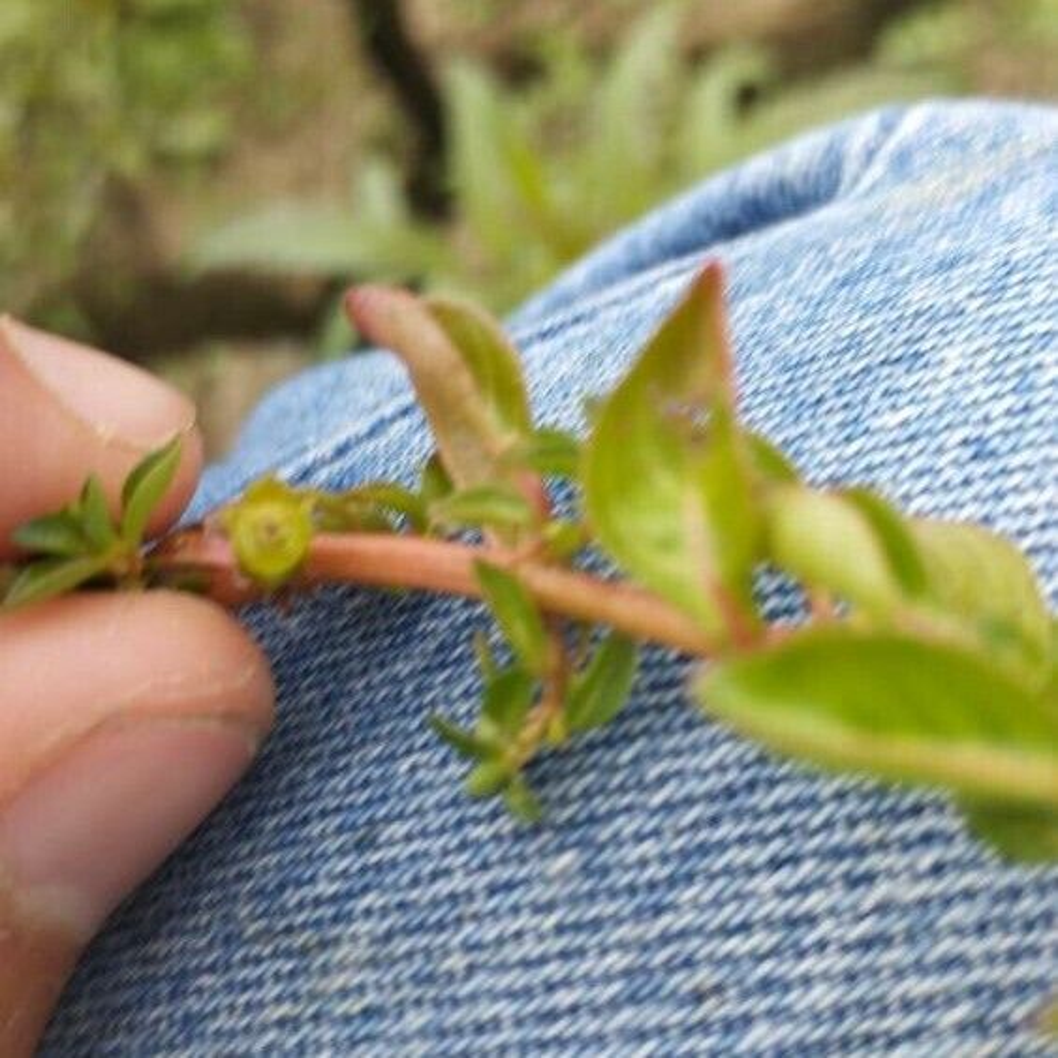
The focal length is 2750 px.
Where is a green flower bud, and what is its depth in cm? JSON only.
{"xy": [269, 530], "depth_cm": 18.2}
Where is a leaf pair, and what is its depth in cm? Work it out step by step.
Location: (681, 468)
Edges: (696, 280), (715, 637)
Size in the image = √((715 - 696)² + (637 - 280)²) = 358 px
Physical size ≈ 2.0 cm
Depth = focal length × physical size / size in the image = 2750 × 2.0 / 358 = 15.4 cm
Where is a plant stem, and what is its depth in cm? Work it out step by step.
Location: (444, 579)
Edges: (162, 545), (715, 647)
Size in the image = √((715 - 162)² + (647 - 545)²) = 562 px
Physical size ≈ 3.6 cm
Depth = focal length × physical size / size in the image = 2750 × 3.6 / 562 = 17.6 cm
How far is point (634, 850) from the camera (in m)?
0.180
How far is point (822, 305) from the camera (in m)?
0.202
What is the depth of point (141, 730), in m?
0.186
